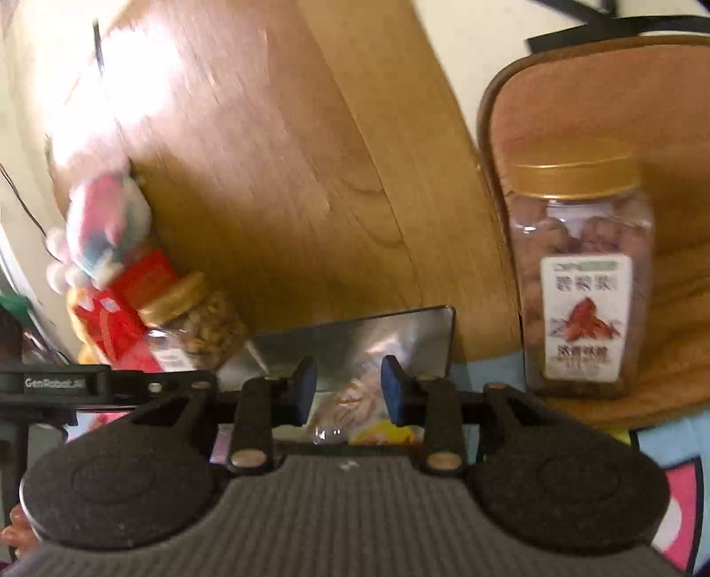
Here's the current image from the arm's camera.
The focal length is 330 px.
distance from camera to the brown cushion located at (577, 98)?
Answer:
160 millimetres
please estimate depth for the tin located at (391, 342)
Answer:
229 millimetres
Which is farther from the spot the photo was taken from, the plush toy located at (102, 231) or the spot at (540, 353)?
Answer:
the plush toy located at (102, 231)
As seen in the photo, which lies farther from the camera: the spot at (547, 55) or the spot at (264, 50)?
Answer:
the spot at (264, 50)
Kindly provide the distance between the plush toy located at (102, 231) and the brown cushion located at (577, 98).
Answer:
493 millimetres
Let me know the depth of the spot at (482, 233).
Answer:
269 millimetres
